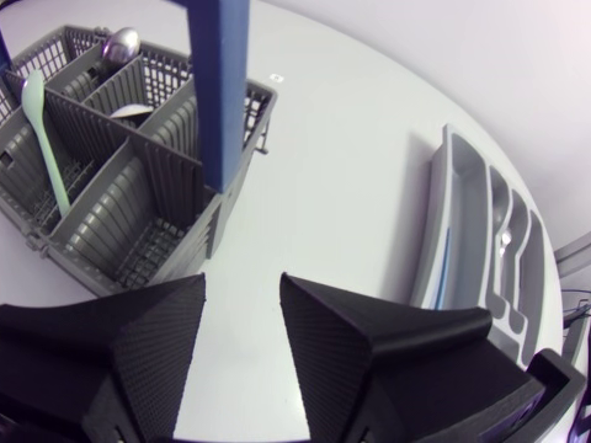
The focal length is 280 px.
camera depth of pixel x=373, y=83 = 42 cm
pixel x=94, y=118-to-pixel x=459, y=203 depth gap = 23 cm
pixel x=69, y=235 camera range = 11 cm
pixel x=443, y=96 depth (from camera) = 50 cm
depth to pixel x=344, y=153 = 32 cm
